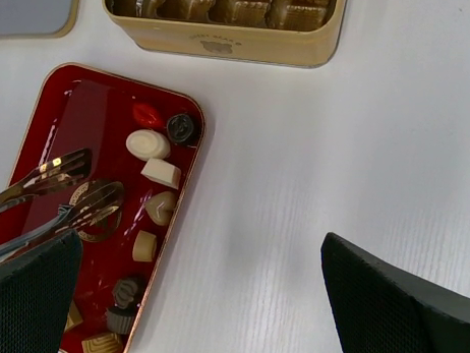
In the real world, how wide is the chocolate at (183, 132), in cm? 2.7 cm
